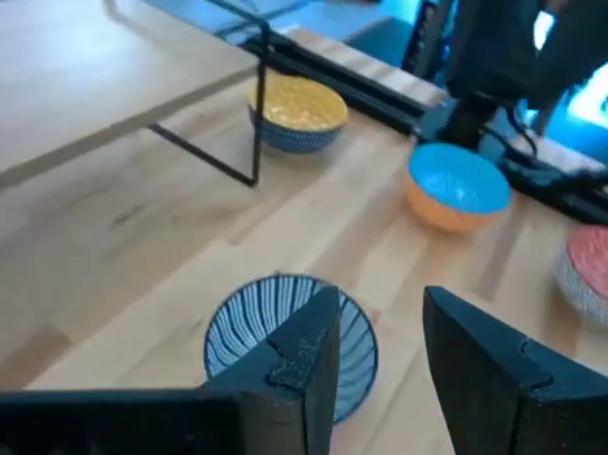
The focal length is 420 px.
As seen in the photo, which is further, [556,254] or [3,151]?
[556,254]

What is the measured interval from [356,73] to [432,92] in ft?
0.490

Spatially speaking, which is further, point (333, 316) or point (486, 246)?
point (486, 246)

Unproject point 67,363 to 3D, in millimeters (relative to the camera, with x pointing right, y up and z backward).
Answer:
(-173, -100, -324)

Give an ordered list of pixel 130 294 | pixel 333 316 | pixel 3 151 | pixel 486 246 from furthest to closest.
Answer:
pixel 486 246, pixel 130 294, pixel 3 151, pixel 333 316

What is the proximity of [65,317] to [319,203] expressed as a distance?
0.270m

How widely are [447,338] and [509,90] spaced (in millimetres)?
506

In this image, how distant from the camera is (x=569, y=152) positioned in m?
0.661

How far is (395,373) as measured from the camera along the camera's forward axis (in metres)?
0.350

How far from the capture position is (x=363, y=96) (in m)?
0.672

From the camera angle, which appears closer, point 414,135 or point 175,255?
point 175,255

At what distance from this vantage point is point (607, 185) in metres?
0.492

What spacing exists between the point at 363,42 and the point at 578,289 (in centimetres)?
334.6

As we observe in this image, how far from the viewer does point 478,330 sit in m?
0.076

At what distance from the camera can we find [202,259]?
0.411m

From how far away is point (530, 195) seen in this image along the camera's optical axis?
56.2 cm

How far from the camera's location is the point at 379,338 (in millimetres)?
373

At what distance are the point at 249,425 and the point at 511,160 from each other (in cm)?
65.0

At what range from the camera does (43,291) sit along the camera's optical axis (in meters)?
0.364

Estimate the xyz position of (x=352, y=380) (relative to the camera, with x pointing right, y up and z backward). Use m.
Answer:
(0.035, -0.110, -0.300)

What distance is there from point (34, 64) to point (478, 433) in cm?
37.8

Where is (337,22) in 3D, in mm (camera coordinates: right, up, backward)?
(289, 1712, -3516)

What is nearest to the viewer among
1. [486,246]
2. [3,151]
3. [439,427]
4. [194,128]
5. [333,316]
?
[333,316]
